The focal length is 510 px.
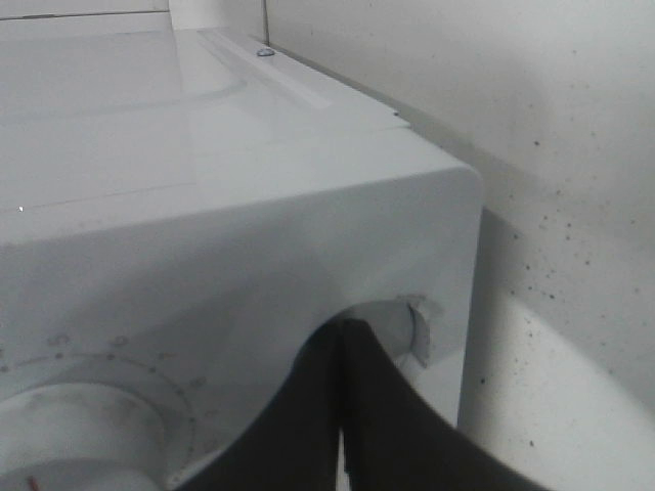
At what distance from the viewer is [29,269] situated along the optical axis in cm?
8.2

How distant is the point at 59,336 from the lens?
0.086 m

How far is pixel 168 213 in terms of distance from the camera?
9.0 centimetres

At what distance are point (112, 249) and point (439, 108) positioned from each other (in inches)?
4.27

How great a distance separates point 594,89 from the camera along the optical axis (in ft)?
0.336

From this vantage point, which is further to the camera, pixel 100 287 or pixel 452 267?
pixel 452 267

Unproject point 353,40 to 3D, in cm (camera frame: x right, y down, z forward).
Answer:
(1.1, -8.0, 22.0)

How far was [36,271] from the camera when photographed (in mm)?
82

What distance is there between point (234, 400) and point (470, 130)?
0.309 ft

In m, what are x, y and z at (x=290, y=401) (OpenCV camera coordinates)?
(-0.006, 0.028, 0.082)

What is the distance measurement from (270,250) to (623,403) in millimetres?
76

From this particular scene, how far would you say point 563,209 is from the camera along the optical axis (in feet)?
0.371

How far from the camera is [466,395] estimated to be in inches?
6.34

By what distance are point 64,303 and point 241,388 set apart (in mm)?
37

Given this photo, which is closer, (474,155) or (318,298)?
(318,298)

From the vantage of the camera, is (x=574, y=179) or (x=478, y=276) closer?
(x=574, y=179)

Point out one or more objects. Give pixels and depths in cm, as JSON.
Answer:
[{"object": "dial", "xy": [72, 431], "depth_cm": 8.4}]

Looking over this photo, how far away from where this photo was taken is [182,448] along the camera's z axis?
0.334 ft
